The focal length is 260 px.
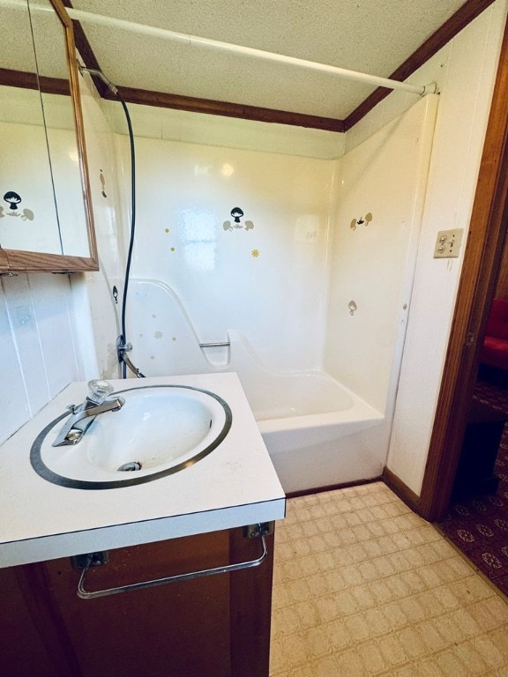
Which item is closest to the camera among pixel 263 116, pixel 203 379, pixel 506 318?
pixel 203 379

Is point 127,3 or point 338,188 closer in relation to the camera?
point 127,3

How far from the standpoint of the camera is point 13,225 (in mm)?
696

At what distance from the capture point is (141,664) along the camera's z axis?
0.56m

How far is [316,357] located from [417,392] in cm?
100

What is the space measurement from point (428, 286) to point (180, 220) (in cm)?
161

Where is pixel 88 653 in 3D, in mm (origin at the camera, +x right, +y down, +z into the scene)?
(-330, 630, 528)

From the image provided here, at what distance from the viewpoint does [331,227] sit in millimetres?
2133

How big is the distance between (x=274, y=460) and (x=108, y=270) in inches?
54.2

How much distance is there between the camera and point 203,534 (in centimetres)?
52

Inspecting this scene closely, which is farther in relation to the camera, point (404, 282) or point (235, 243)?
point (235, 243)

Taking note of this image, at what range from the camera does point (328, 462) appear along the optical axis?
1.57 metres

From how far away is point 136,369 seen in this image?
1.49 metres

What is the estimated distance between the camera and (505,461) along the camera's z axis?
6.13 ft

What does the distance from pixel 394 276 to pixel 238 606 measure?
1559 mm

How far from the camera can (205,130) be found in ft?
5.80

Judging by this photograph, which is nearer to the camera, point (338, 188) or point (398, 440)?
point (398, 440)

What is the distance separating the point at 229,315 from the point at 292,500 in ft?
4.37

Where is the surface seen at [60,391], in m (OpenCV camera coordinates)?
(-0.68, 0.19, 0.92)

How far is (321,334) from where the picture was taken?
91.2 inches

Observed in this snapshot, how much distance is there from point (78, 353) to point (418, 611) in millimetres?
1679

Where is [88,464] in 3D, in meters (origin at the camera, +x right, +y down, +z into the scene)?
(-0.38, 0.29, 0.61)

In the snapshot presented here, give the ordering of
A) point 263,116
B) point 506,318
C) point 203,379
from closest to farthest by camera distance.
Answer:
point 203,379, point 263,116, point 506,318
